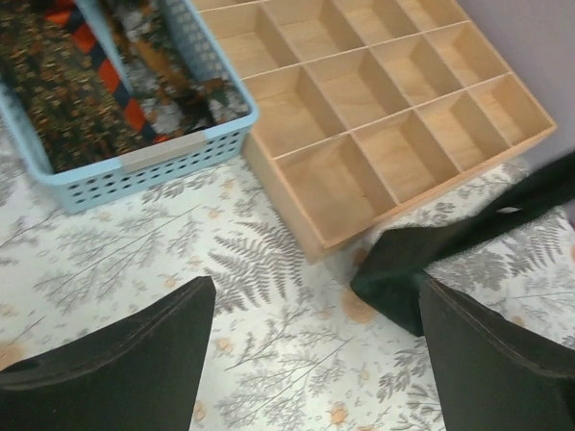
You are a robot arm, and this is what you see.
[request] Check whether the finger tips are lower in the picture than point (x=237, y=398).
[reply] No.
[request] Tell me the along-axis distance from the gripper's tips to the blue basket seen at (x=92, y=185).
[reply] Approx. 19.4 centimetres.
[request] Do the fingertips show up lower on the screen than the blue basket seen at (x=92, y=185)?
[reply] Yes.
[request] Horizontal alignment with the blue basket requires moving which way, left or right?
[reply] Left.
